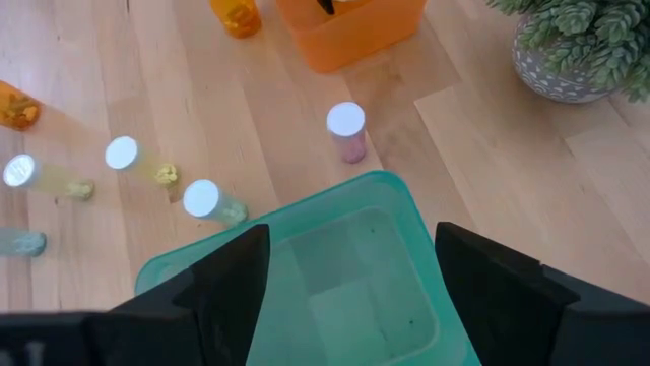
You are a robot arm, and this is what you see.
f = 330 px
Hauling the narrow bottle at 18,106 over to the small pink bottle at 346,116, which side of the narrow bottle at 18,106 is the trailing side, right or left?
Left
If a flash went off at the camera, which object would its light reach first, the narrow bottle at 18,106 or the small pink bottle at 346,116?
The small pink bottle
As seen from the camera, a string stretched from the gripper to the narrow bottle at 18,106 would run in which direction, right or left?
Left
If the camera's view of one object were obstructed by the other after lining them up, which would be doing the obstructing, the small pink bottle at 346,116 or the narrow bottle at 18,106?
The small pink bottle
